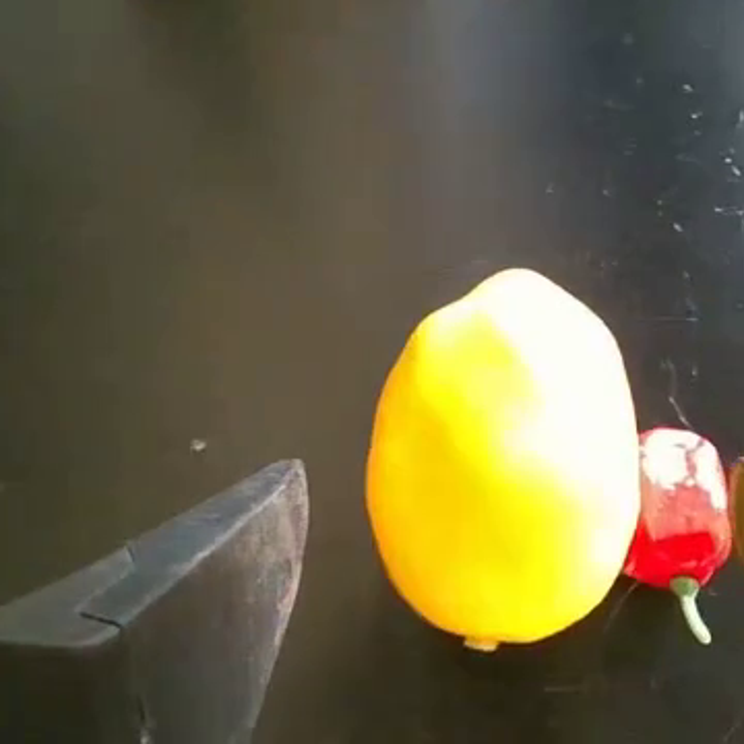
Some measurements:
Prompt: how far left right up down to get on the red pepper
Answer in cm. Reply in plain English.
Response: Needs 3.6 cm to the right and 2.5 cm down to point at the red pepper.

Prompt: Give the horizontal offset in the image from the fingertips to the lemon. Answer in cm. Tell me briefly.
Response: Approximately 0.4 cm to the left.

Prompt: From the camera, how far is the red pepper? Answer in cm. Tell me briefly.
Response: Looks like 14.9 cm.

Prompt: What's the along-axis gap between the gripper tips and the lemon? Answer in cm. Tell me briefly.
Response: About 1.4 cm along the axis.

